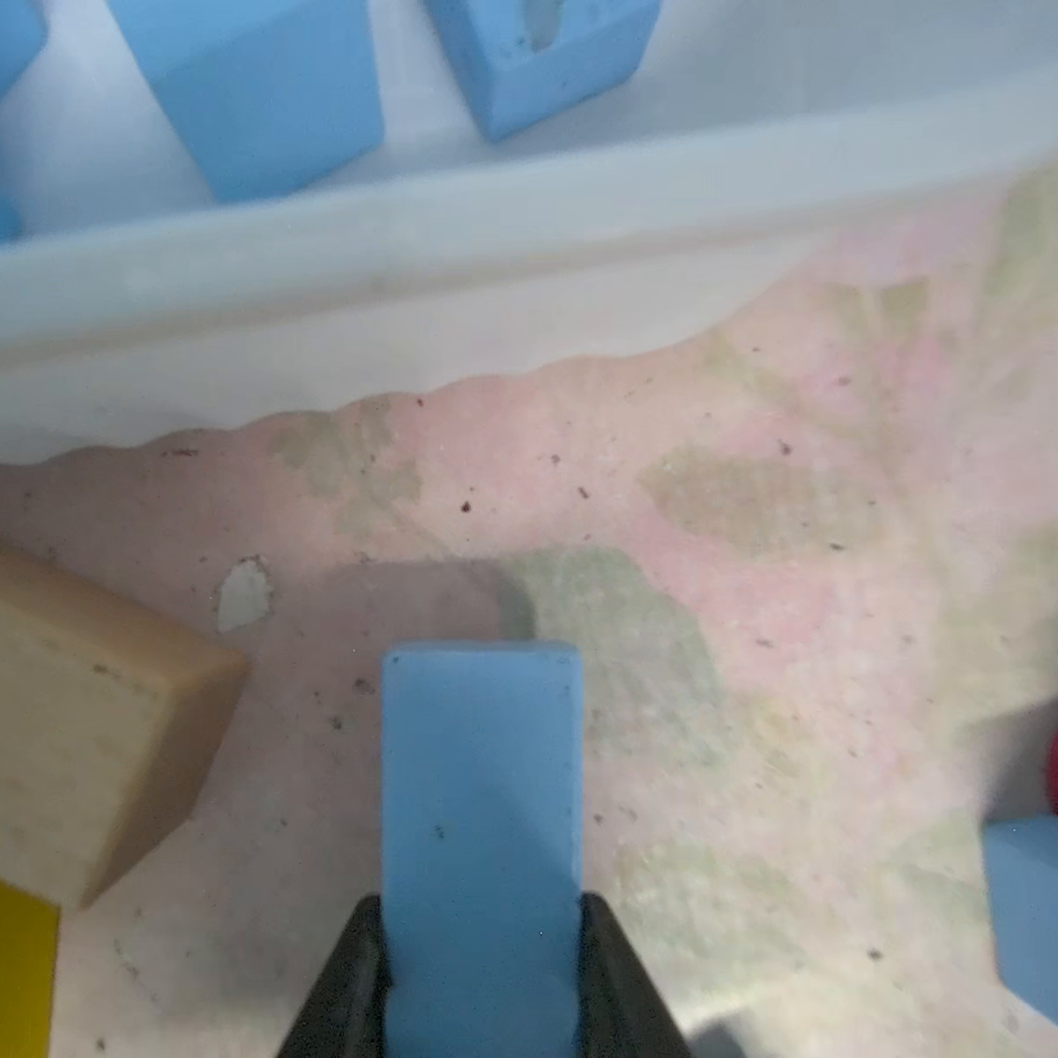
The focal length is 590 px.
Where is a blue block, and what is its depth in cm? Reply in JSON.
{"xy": [262, 71], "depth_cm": 7.9}
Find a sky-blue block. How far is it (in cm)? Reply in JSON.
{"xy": [479, 703], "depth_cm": 8.3}
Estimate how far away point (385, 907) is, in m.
0.081
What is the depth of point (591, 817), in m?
0.101
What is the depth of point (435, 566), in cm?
9.9
